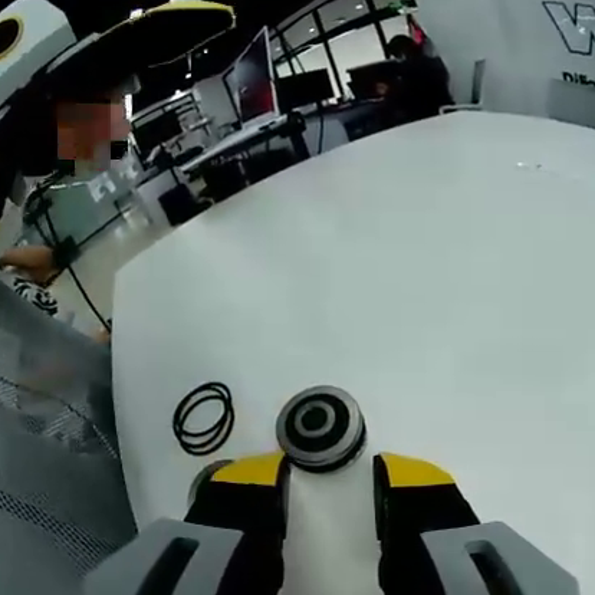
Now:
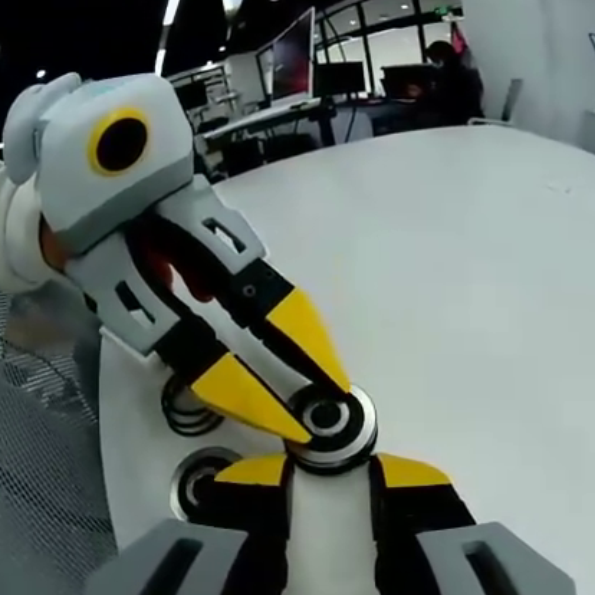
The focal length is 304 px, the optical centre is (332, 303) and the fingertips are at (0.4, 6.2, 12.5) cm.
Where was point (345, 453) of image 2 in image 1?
[334, 450]
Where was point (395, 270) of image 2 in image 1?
[376, 273]
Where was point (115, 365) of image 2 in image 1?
[127, 398]
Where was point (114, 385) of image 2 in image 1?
[127, 417]
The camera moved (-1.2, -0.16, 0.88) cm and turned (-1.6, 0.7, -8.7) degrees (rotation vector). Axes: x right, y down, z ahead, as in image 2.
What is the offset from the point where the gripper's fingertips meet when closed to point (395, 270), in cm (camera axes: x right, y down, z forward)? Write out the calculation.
Match in image 1: (376, 273)
Lens distortion: small
With the camera's turn undone = (376, 273) rotated by (1.6, -0.7, 8.7) degrees = (377, 271)
Disparity in x = 377 - 395 = -18 px
Pixels from centre = 377 - 332 = 45 px
Depth = (focal length · move right - pixels from centre · move ahead) / disparity = (304 · (-1.2) - 45 · 0.88) / (-18) = (-364.8 - 39.6) / (-18) = -404.4 / (-18) = 22.5 cm
Right of the camera = (x - centre x) · depth / focal length = (395 - 332) · 22.5 / 304 = 4.7 cm
Down from the camera = (y - centre y) · depth / focal length = (270 - 303) · 22.5 / 304 = -2.4 cm
Offset = (right, down, depth) - fingertips = (4.7, -2.4, 22.5) - (0.4, 6.2, 12.5) = (4.3, -8.6, 10.0) cm
Would closing now pinch that exact spot? no
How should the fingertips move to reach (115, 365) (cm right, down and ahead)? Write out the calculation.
Match in image 1: (127, 398)
Lens distortion: too large to triangulate
Depth ≈ 18.6 cm
Right of the camera ≈ -16.6 cm
Down from the camera ≈ 4.7 cm
Offset = (right, down, depth) - fingertips = (-16.6, 4.7, 18.6) - (0.4, 6.2, 12.5) = (-17.0, -1.5, 6.1) cm
Would closing now pinch that exact spot? no
